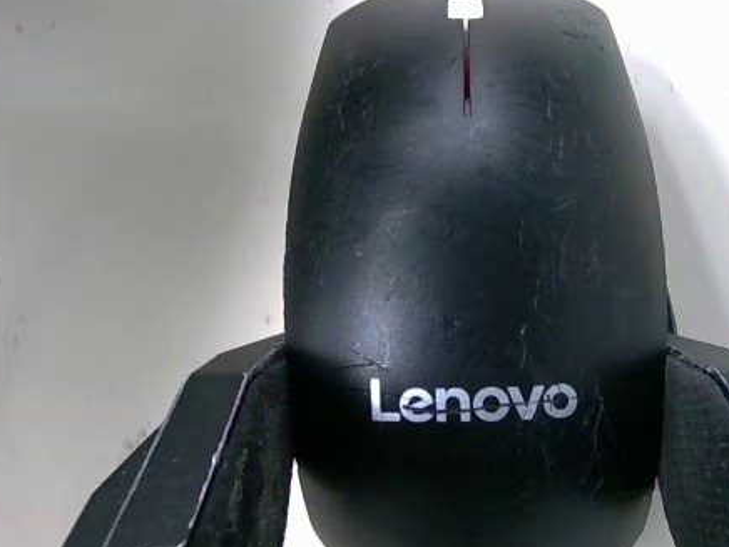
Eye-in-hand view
The z-distance from the camera to the glossy black mouse cover at column 470, row 214 is 8.6 centimeters.
Between the spot at pixel column 689, row 221 and the spot at pixel column 609, row 107, the more distant from the lens is the spot at pixel column 689, row 221.
From the look of it, the spot at pixel column 529, row 318 is 8.0 centimeters from the camera.
